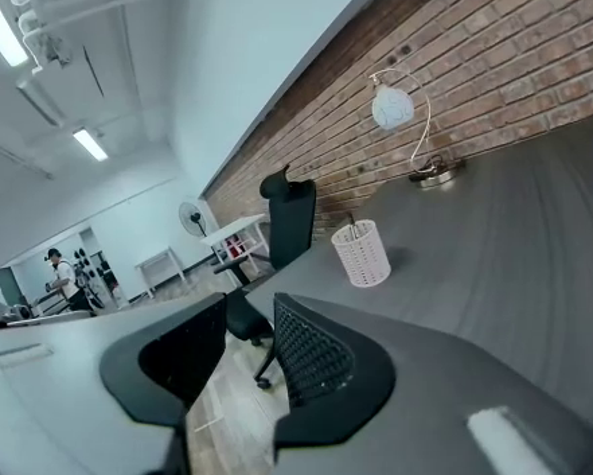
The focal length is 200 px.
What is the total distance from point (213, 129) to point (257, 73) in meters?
1.03

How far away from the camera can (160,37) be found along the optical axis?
3.919 ft

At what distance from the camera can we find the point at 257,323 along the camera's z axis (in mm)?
897

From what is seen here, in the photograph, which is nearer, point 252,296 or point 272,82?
point 252,296

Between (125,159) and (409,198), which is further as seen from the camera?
(125,159)

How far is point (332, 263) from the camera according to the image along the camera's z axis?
1.715ft

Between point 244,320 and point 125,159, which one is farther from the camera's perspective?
point 125,159

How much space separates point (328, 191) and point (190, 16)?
1.80m

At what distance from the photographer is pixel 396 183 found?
81.2 cm

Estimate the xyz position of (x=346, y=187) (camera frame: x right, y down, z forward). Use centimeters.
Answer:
(29.2, -27.7, 115.6)

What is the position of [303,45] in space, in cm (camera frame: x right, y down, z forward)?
(7.4, -79.8, 63.6)

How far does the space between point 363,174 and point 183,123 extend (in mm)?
2648

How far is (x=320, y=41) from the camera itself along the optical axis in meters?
0.60

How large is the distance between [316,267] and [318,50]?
88.2cm

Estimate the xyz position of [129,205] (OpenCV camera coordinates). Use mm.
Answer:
(-3465, -557, 3307)

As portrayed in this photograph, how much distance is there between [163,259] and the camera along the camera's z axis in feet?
12.34

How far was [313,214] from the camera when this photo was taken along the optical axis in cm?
109.1

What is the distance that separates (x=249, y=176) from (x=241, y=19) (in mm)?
1421

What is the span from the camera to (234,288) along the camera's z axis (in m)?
2.49

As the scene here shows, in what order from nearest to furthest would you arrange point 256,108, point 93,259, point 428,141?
1. point 428,141
2. point 256,108
3. point 93,259

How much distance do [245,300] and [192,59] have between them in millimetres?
2046

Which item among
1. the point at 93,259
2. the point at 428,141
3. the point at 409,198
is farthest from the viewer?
the point at 93,259

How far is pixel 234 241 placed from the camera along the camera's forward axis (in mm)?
2510
